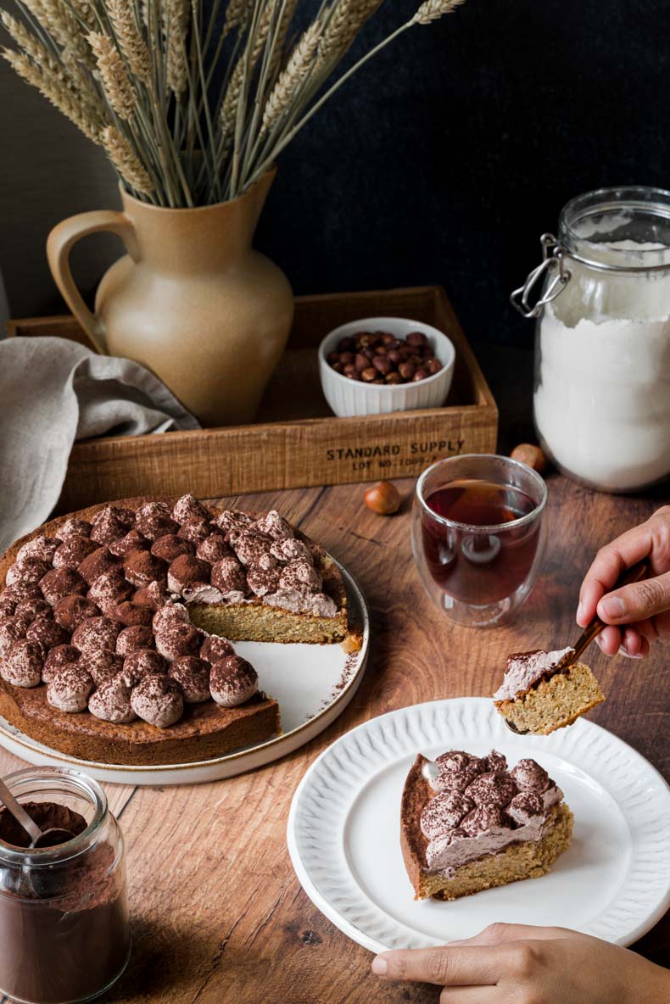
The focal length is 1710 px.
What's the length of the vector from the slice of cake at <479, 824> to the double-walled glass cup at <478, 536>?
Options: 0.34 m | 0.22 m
0.22 m
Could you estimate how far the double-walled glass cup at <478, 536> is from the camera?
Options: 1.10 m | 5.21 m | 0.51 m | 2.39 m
1.10 m
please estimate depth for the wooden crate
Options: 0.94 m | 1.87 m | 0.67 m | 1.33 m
1.33 m
